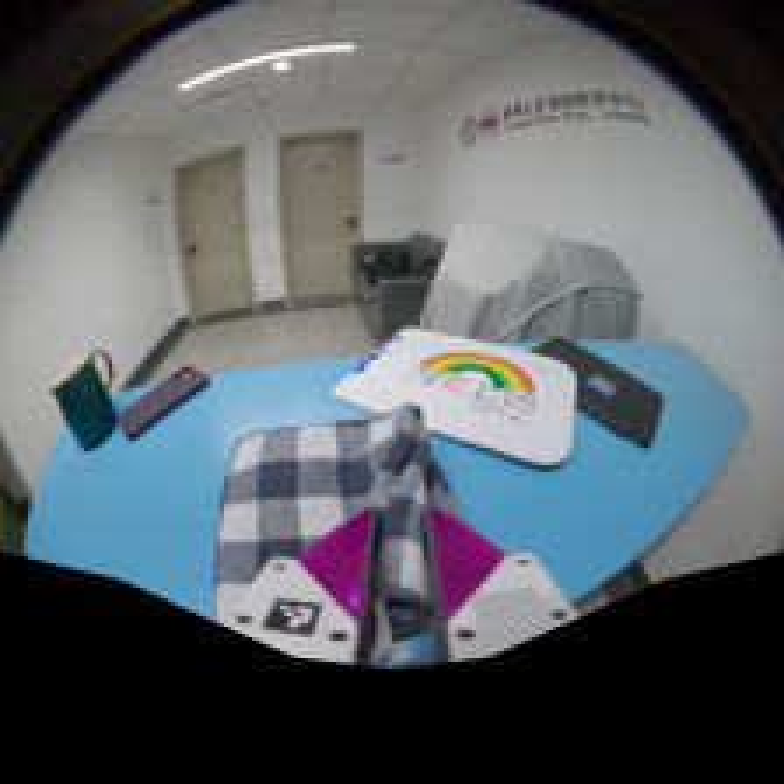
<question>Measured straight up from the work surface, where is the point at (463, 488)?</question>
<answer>0.0 centimeters</answer>
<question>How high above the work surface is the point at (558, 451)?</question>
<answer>1.6 centimeters</answer>
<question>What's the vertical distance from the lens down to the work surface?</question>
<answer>22.5 centimeters</answer>
